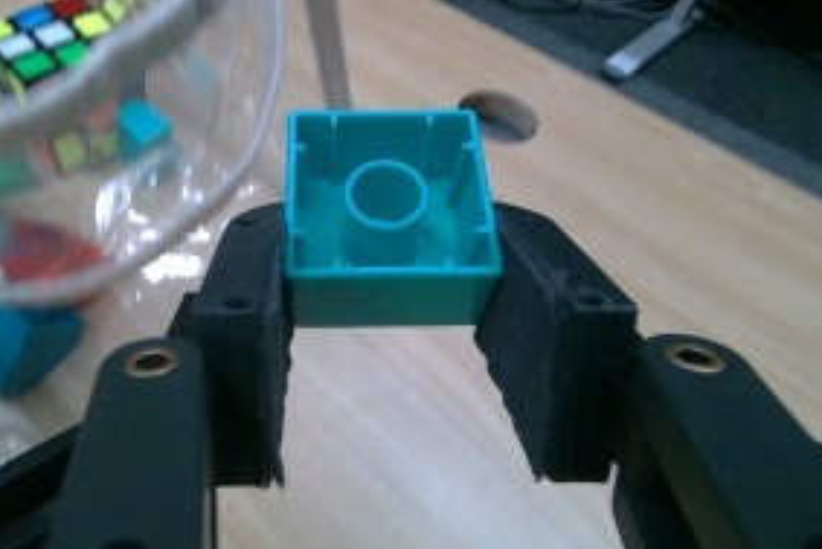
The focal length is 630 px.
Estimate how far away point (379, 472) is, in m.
0.233
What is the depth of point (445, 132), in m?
0.104
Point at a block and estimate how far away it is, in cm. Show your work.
Position in the image: (390, 257)
Opposite edges: (393, 111), (393, 323)
Apparent size = 323 - 111 = 212 px
True size ≈ 3.4 cm
Depth = focal length * true size / apparent size = 630 * 3.4 / 212 = 10.1 cm
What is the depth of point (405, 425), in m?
0.247
